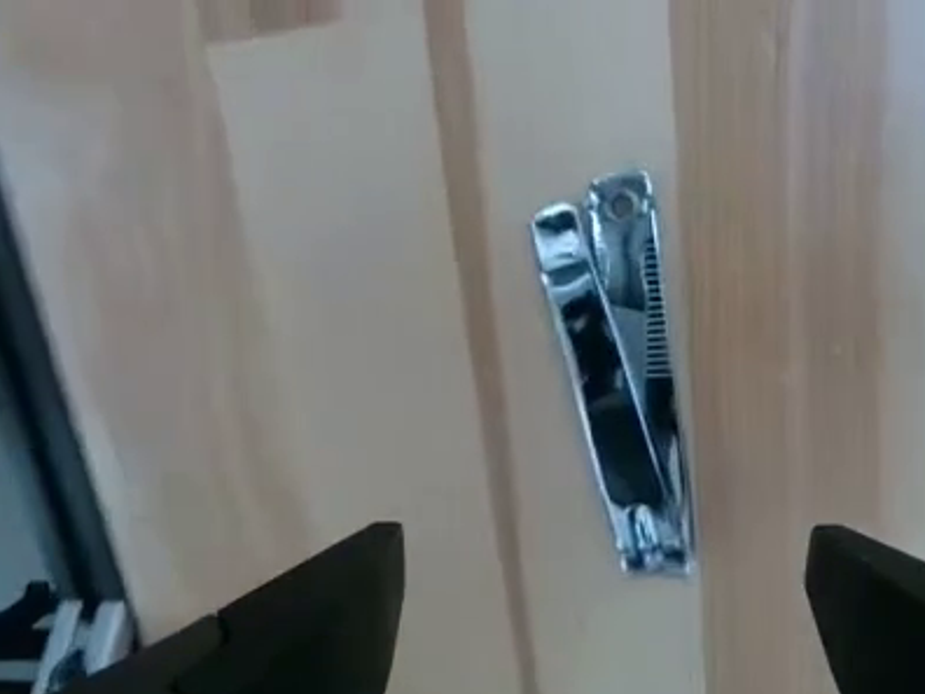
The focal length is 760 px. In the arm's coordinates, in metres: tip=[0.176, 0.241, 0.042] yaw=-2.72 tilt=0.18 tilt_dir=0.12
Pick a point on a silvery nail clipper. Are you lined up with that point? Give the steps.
Silvery nail clipper: at (620, 372)
Going straight down, the gripper lands at: (626, 443)
Gap right in the picture ≈ -0.002 m
Gap up in the picture ≈ 0.015 m
Picture right, in the arm's axes = (cos(yaw), sin(yaw)) = (cos(-2.72), sin(-2.72)) = (-0.912, -0.409)
Picture up, in the arm's axes = (-sin(yaw), cos(yaw)) = (0.409, -0.912)
Move = gap right * picture right + gap up * picture up = -0.002 * (-0.912, -0.409) + 0.015 * (0.409, -0.912) = (0.008, -0.013) m
New position = tip + move = (0.176, 0.241) + (0.008, -0.013) = (0.184, 0.228) m
Distance to move = sqrt(0.008^2 + (-0.013)^2) = 0.015 m
Lined up (within 0.02 m)? 0.015 < 0.02, so yes
